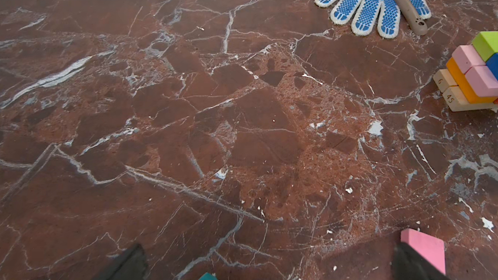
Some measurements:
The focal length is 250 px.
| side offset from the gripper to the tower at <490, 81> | right: 23.7 cm |
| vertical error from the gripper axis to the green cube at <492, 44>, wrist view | up: 3.0 cm |
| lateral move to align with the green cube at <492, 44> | right: 24.7 cm |
